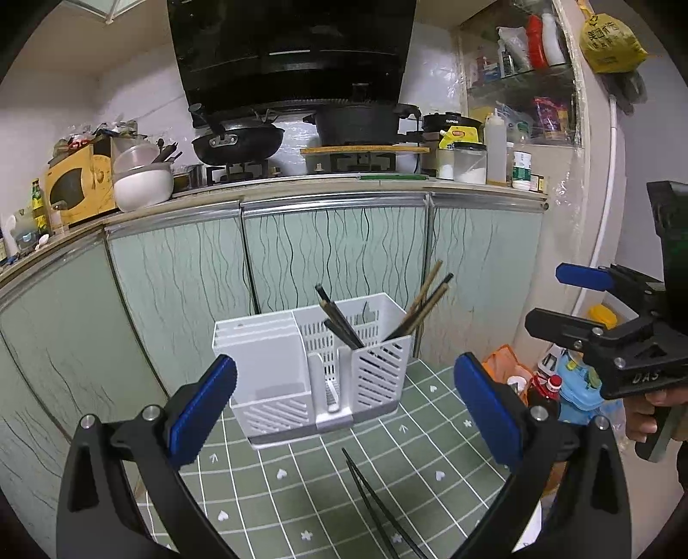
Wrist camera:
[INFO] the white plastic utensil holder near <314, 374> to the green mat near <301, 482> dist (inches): 6.3
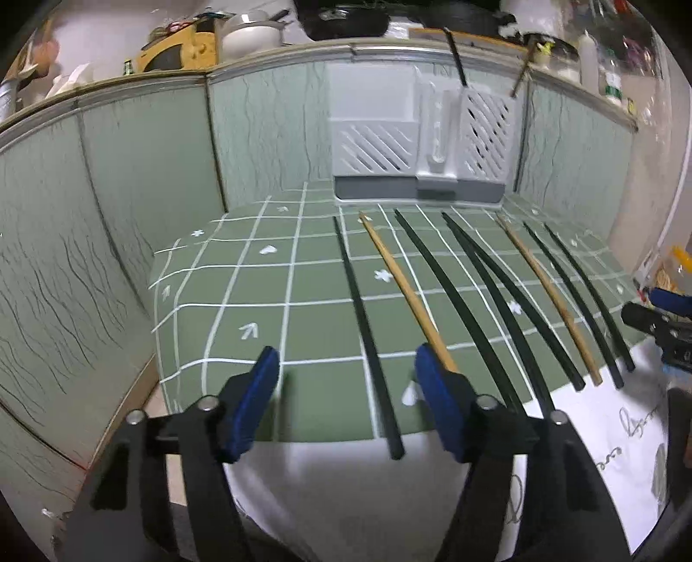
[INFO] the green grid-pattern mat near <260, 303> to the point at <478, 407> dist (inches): 6.2
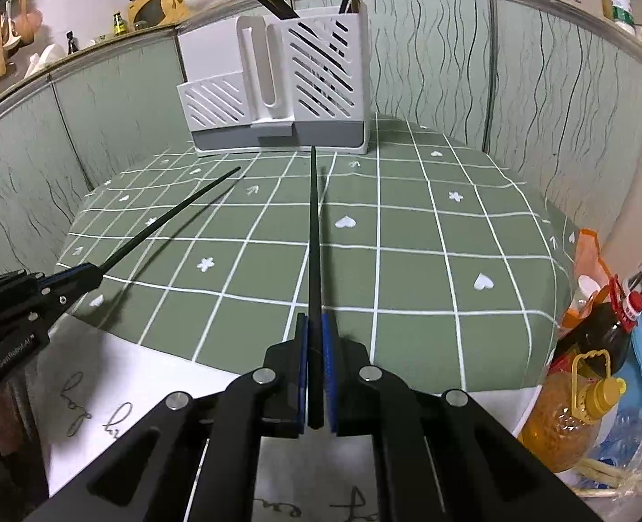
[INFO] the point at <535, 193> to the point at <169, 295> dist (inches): 13.4
